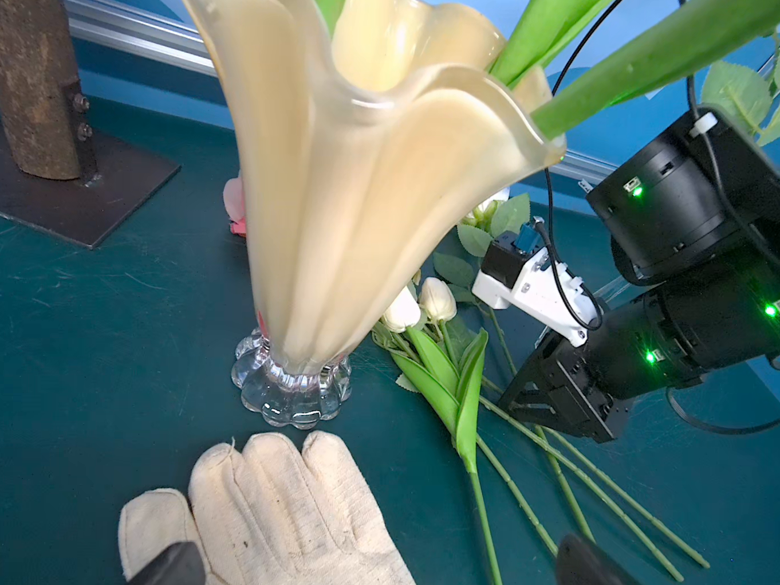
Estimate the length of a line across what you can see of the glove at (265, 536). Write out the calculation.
Real size ~ 14.6 cm
Edge pixels: (118, 536), (389, 536)
Size in the image = 389 - 118 = 271 px
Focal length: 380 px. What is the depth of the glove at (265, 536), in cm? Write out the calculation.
Distance = focal length * real size / size in the image = 380 * 14.6 / 271 = 20.5 cm
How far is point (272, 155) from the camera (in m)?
0.14
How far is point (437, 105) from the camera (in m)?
0.11
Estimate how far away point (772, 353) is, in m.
0.20
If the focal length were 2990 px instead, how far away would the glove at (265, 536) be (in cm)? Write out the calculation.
Distance = focal length * real size / size in the image = 2990 * 14.6 / 271 = 161.1 cm
